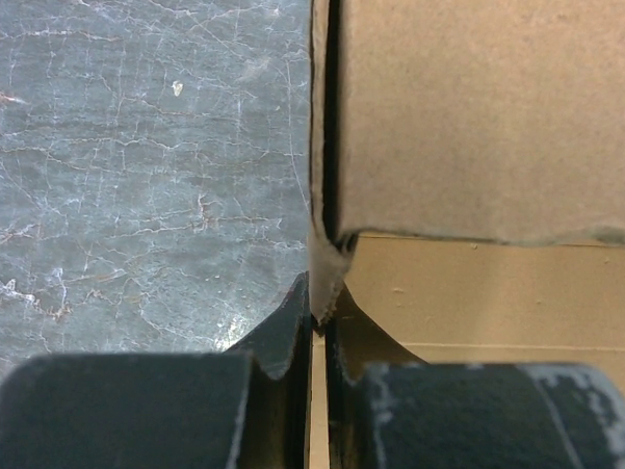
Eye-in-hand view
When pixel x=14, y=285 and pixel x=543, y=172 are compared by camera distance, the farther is pixel x=14, y=285.
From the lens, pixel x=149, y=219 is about 0.238 m away.
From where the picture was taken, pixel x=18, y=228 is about 0.234 m away.
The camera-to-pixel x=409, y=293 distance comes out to 0.229 m.
